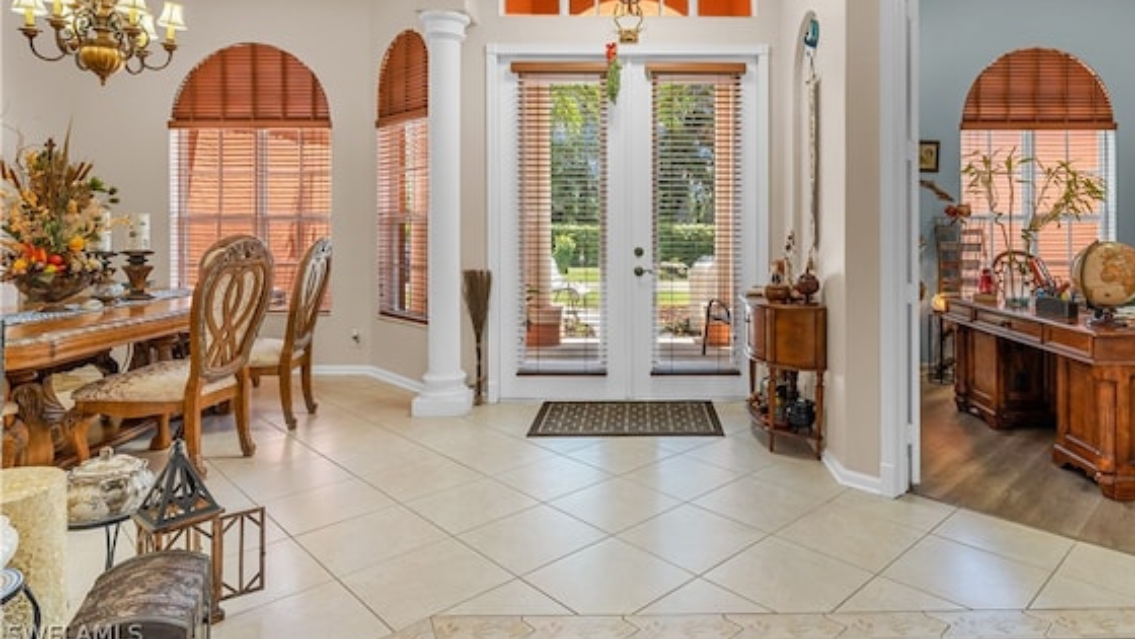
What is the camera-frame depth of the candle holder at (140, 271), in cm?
428.1
